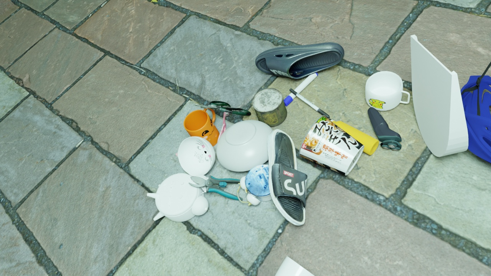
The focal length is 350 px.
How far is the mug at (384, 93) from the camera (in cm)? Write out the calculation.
Endpoints: (365, 94), (410, 94)
Real size ~ 12.1 cm
Apparent size = 410 - 365 = 45 px
Distance from the camera = focal length * real size / apparent size = 350 * 12.1 / 45 = 94.1 cm
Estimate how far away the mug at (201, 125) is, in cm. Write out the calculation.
Endpoints: (212, 109), (212, 145)
Real size ~ 10.9 cm
Apparent size = 145 - 109 = 36 px
Distance from the camera = focal length * real size / apparent size = 350 * 10.9 / 36 = 106.0 cm
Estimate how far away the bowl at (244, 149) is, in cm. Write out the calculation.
Endpoints: (215, 145), (267, 145)
Real size ~ 14.3 cm
Apparent size = 267 - 215 = 52 px
Distance from the camera = focal length * real size / apparent size = 350 * 14.3 / 52 = 96.2 cm
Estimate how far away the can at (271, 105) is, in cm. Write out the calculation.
Endpoints: (271, 88), (271, 127)
Real size ~ 11.4 cm
Apparent size = 127 - 88 = 39 px
Distance from the camera = focal length * real size / apparent size = 350 * 11.4 / 39 = 102.3 cm
